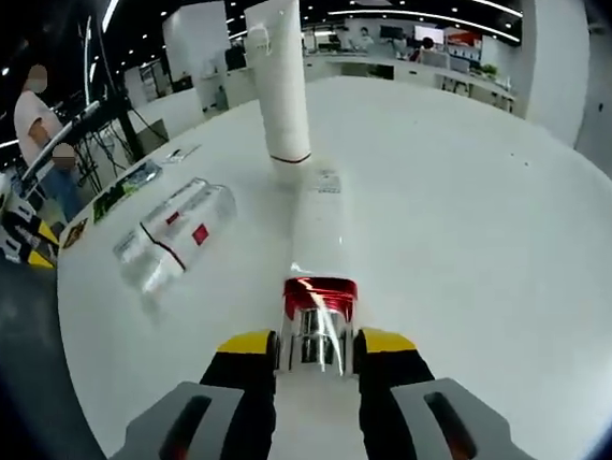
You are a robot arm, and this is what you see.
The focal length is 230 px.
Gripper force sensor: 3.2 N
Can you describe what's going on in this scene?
A gripper with black and yellow fingers is at a white table, lined up with an item that has a shiny red band. A white cylinder stands further back, clear packaging lies to the left, and a few people can be seen in the bright, open room beyond.

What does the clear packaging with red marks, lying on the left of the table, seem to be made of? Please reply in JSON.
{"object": "clear packaging with red marks", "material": "plastic"}

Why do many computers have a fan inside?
The fan moves air over hot parts such as the processor to stop them from overheating.

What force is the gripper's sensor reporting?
It's reporting 3.2 N.

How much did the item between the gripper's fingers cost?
I can't tell its price from the photo.

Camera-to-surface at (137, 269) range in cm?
17.6 centimetres

